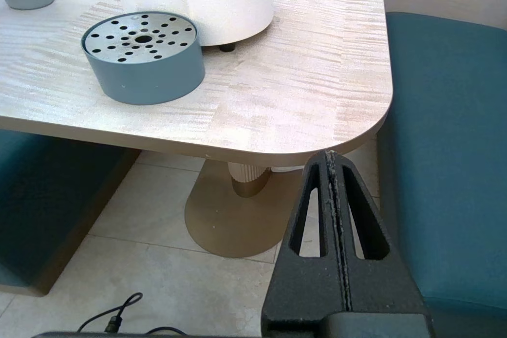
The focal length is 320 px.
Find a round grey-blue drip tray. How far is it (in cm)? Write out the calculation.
Location: (143, 55)
Edge pixels: (93, 69), (200, 46)
Size in pixels = sqrt((200 - 93)^2 + (69 - 46)^2) = 109 px
Actual size ≈ 12.0 cm
Distance from the camera = focal length * actual size / size in pixels = 320 * 12.0 / 109 = 35.2 cm
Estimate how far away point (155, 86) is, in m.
0.362
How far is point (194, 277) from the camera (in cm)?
87.7
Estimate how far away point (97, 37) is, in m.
0.364
